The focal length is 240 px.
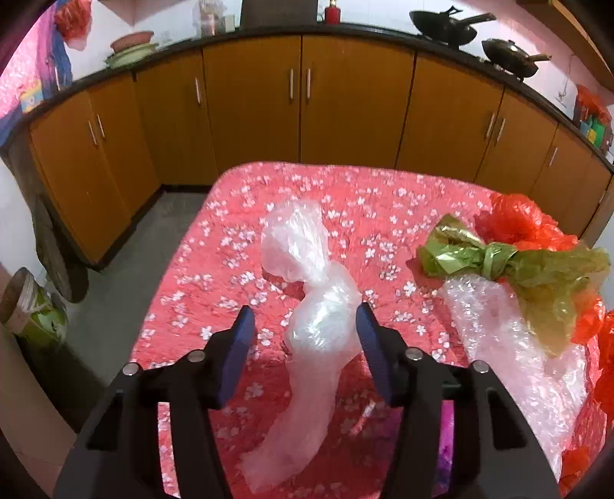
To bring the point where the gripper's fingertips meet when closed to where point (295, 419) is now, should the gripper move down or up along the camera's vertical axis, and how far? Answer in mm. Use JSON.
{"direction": "down", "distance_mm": 56}

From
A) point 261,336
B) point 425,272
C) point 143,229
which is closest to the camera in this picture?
point 261,336

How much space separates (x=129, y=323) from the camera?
2.114 feet

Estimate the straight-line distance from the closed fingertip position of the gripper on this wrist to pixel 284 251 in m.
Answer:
0.043

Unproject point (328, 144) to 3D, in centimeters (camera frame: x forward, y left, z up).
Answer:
(83.0, -8.2, 39.7)

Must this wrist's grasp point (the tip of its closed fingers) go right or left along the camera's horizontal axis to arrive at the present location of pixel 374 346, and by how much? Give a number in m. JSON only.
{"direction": "right", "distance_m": 0.028}

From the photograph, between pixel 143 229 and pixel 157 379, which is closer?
pixel 157 379

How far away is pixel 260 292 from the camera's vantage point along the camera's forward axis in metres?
0.175

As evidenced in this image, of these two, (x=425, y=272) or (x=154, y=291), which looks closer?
(x=425, y=272)

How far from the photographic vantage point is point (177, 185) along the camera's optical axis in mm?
1068

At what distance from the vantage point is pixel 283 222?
0.532 ft

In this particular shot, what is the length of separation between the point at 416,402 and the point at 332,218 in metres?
0.196

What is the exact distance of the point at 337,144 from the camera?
822 millimetres

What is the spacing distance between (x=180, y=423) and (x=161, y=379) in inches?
1.11

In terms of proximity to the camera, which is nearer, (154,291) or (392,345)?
(392,345)

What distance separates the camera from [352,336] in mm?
124

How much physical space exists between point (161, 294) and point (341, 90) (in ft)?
2.626

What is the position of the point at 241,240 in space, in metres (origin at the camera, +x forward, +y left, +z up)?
(0.211, 0.060, 0.009)

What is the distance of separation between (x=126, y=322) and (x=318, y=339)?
872 millimetres

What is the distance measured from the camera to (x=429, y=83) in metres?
0.575

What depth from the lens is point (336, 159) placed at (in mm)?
872

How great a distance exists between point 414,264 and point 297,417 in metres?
0.157

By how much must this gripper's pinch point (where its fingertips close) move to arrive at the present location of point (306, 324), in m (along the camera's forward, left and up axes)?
(-0.009, 0.000, -0.004)

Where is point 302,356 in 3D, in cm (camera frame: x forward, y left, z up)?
(11.6, 0.2, -5.6)

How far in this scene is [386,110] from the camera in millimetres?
690

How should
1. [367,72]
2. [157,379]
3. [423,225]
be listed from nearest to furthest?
1. [157,379]
2. [423,225]
3. [367,72]

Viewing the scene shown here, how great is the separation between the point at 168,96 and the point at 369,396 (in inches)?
44.60
